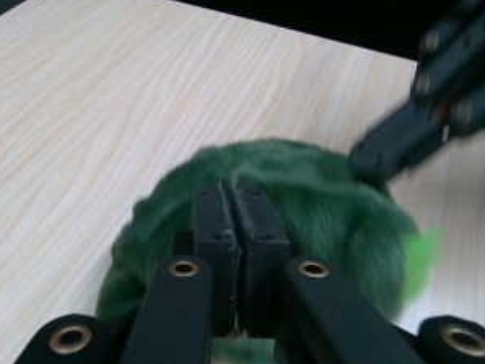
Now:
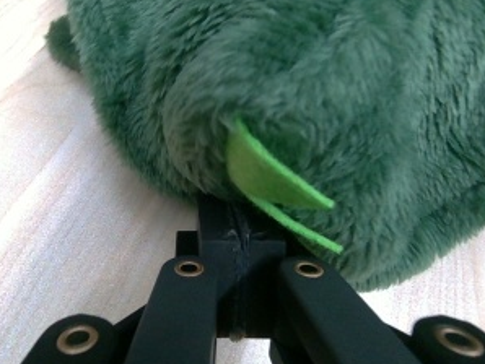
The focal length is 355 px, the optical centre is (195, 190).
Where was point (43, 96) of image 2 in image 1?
hidden
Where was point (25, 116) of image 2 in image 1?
hidden
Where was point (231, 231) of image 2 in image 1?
on the gripper
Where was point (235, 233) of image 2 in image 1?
on the gripper
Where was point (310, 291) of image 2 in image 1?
on the gripper
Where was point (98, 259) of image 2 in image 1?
out of view
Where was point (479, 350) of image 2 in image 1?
on the gripper
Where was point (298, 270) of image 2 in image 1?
on the gripper
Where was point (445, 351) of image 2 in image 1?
on the gripper
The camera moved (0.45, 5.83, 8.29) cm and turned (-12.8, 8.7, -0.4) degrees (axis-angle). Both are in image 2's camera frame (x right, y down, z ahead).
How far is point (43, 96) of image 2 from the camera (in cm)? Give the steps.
Same point in image 1: hidden, so can't triangulate
Estimated depth ~ 13.0 cm
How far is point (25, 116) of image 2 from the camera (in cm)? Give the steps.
Same point in image 1: hidden, so can't triangulate
Estimated depth ~ 12.6 cm
